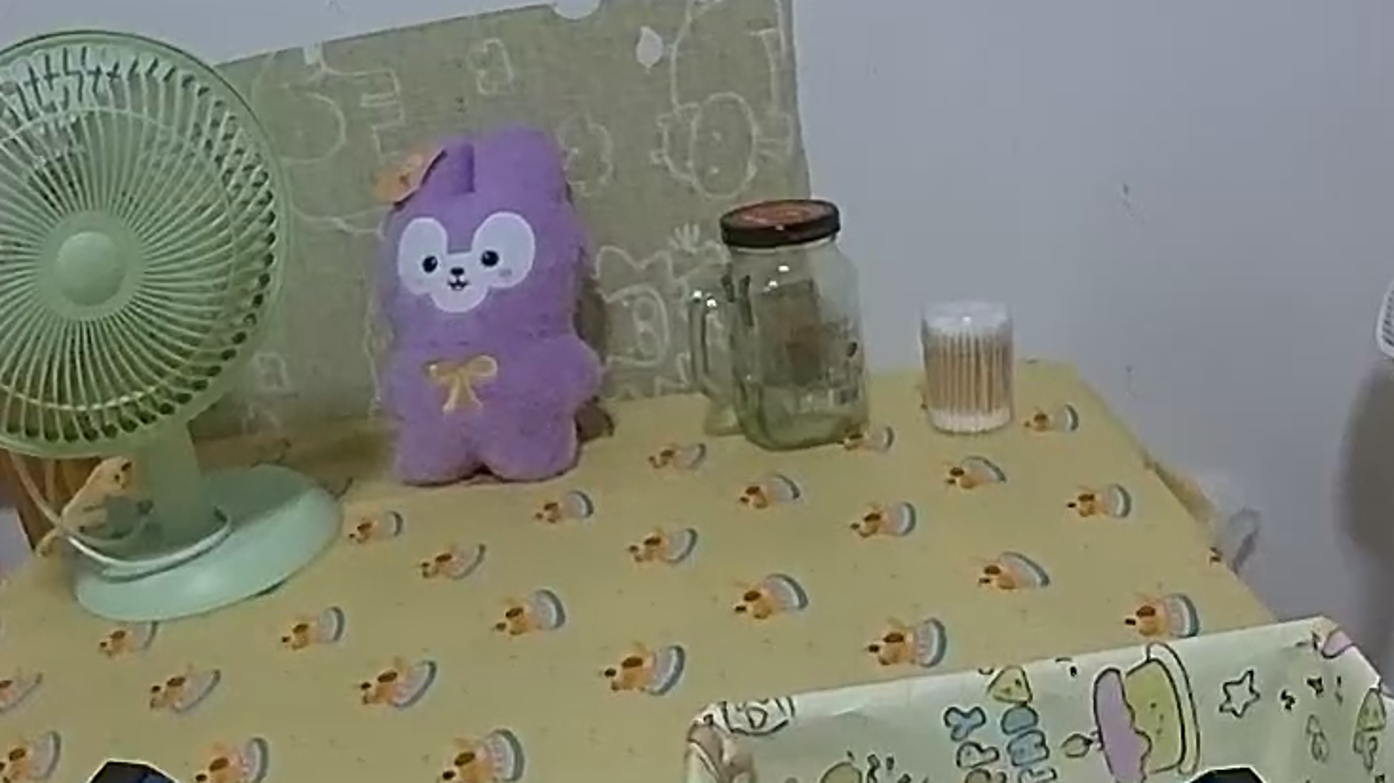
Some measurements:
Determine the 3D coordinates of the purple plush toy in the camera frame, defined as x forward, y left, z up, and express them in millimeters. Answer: (691, 110, 37)
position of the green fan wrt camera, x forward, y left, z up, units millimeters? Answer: (483, 275, 95)
